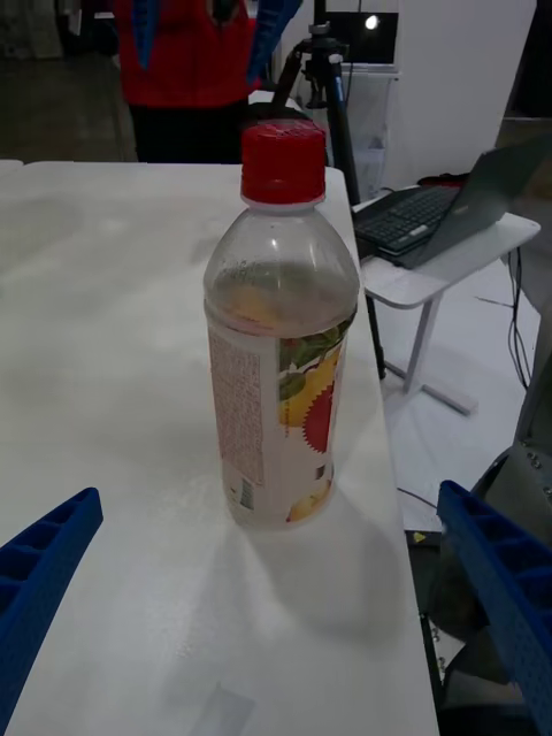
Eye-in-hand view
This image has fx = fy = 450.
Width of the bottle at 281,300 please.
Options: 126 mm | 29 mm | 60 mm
60 mm
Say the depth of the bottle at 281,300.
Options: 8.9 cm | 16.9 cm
16.9 cm
